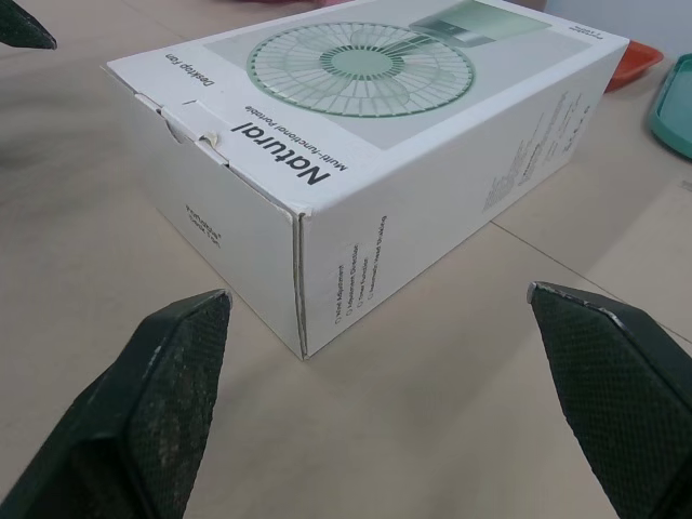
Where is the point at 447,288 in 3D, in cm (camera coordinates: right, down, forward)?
(5.5, 1.5, 23.0)

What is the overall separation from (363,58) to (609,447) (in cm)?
21.1

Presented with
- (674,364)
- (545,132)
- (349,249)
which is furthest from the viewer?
(545,132)

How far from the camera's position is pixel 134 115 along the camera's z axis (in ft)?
0.687

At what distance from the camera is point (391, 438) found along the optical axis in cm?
17.3

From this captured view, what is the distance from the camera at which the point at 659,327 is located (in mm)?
70

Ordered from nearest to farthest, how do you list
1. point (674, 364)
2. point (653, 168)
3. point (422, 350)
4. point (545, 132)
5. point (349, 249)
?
point (674, 364)
point (349, 249)
point (422, 350)
point (545, 132)
point (653, 168)

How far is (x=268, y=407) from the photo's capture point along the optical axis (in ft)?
0.592

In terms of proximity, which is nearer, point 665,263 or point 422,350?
point 422,350

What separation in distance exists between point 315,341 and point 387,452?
56mm

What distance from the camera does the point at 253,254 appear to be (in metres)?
0.179

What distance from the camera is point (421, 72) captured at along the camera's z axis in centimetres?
21.5

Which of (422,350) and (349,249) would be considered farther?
(422,350)

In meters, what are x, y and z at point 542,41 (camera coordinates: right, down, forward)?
(0.119, -0.132, 0.253)

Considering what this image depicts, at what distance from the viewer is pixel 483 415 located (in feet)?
0.584

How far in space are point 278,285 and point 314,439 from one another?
6.4 centimetres

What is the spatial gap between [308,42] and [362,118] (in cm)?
8.7

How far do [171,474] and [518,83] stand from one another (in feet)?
0.727

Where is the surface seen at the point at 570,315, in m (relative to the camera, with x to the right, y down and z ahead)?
(0.045, 0.011, 0.084)

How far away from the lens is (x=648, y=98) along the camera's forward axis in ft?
1.331

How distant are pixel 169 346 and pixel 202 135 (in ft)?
0.406

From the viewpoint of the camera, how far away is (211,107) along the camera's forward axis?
18.8cm

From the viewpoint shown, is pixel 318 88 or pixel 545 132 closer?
pixel 318 88
